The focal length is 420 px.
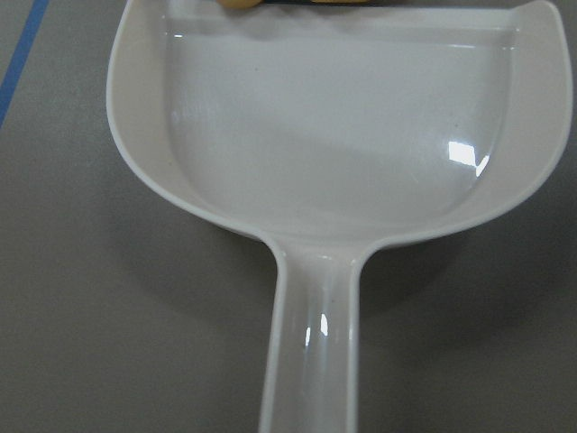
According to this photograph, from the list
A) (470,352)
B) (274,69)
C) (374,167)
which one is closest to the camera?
(470,352)

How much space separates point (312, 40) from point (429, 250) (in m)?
0.145

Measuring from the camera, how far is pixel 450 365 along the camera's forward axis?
0.208 metres

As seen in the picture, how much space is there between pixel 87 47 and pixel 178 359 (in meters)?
0.203

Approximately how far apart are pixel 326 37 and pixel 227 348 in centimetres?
19.2

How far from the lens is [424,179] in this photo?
232 millimetres

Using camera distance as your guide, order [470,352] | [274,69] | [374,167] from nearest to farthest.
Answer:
1. [470,352]
2. [374,167]
3. [274,69]

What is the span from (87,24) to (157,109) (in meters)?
0.086

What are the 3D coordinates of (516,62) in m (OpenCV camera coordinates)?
(0.133, -0.092, 0.246)

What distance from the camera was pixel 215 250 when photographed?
22.9cm

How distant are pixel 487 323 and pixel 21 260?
0.253m

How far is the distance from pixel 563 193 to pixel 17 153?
1.029ft

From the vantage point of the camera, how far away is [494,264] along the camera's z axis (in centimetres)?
21.9

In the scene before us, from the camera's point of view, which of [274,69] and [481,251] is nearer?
[481,251]

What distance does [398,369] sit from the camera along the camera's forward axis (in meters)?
0.208

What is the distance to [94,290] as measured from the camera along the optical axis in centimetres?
22.7

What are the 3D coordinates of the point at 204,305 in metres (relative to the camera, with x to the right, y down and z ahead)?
(-0.045, 0.046, 0.222)

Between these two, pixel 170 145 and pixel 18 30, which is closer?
pixel 170 145

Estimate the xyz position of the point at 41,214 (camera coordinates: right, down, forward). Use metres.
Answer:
(-0.142, -0.003, 0.240)

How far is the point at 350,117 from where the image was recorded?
24.5 centimetres

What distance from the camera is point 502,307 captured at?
0.701 feet

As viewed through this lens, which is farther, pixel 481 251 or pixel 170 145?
pixel 170 145

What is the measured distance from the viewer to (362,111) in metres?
0.245
